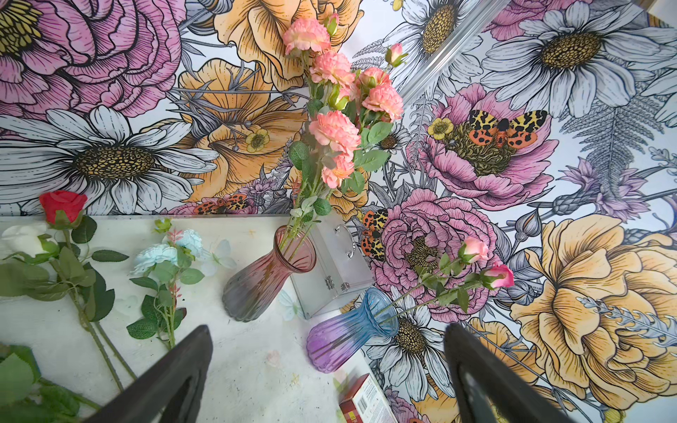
Operator: What translation, sideways and vertical only, points the jaws at the long green stem at (83, 400), in cm?
Robot: 32.7 left / 26.9 down
Operator: how much further does the gripper need to advance to be level with the long green stem at (83, 400)
Report lengths in cm. Just the number.
Robot: 10.8
Operator: Give me the depth of the pink-grey vase at (252, 288). Report lengths in cm. Just the number.
Robot: 48.1
